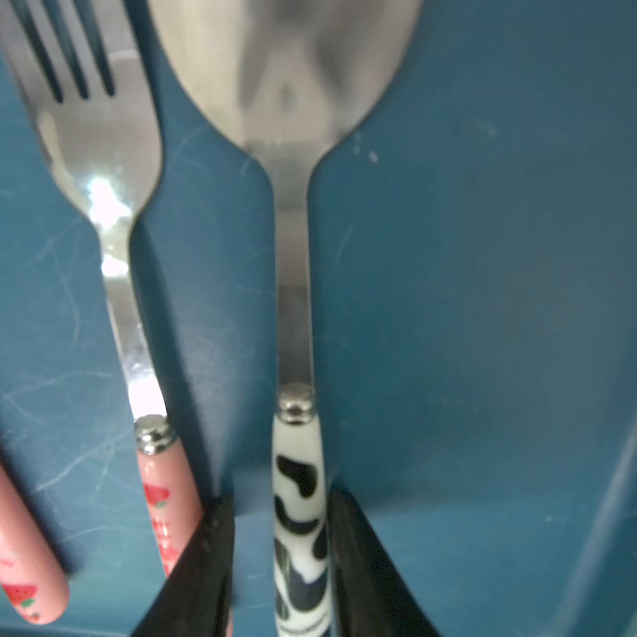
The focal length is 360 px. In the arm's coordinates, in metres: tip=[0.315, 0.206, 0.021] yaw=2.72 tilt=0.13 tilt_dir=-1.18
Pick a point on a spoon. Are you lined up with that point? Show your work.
Spoon: pixel (283, 69)
Where the gripper would land: (279, 516)
Offset right in the image ≈ 0.000 m
Offset up in the image ≈ 0.095 m
Image right, in the arm's axes = (cos(yaw), sin(yaw)) = (cos(2.72), sin(2.72)) = (-0.912, 0.409)
Image up, in the arm's axes = (-sin(yaw), cos(yaw)) = (-0.409, -0.912)
Move = offset right · image right + offset up · image up = 0.000 · (-0.912, 0.409) + 0.095 · (-0.409, -0.912) = (-0.039, -0.087) m
Goal = tip + move = (0.315, 0.206) + (-0.039, -0.087) = (0.276, 0.119) m
Length of the move = √((-0.039)² + (-0.087)²) = 0.095 m
Lined up (within 0.02 m)? 0.095 ≥ 0.02, so no
